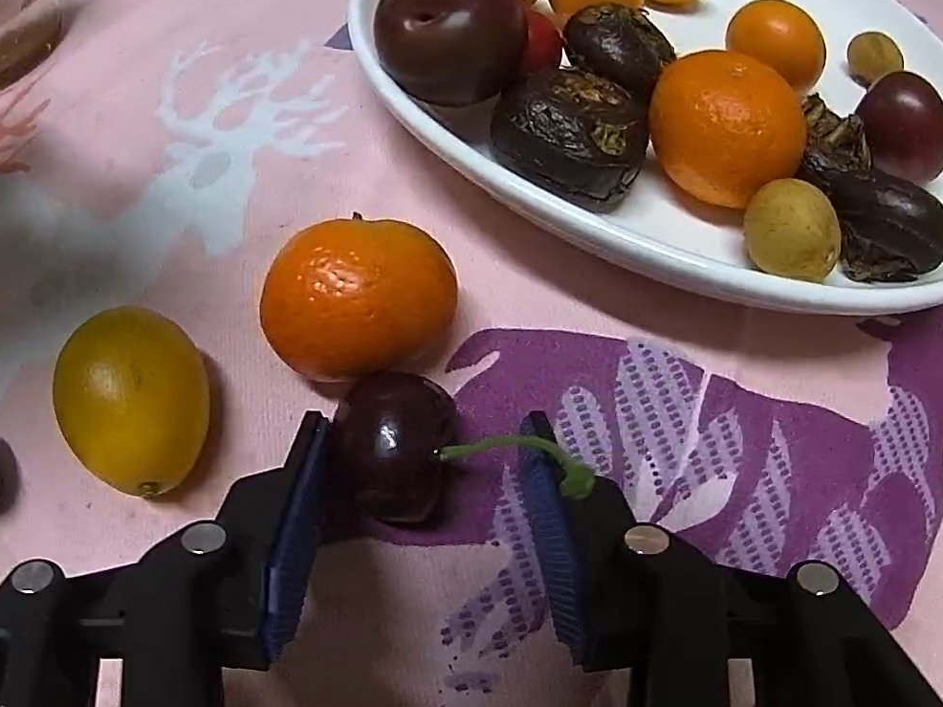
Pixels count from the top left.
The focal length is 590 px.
(1) What's the range from the camera to the mandarin at pixel (729, 126)?
Solution: Roughly 0.130 m.
(2) the dark cherry at pixel (394, 424), width
Solution: Roughly 0.022 m.
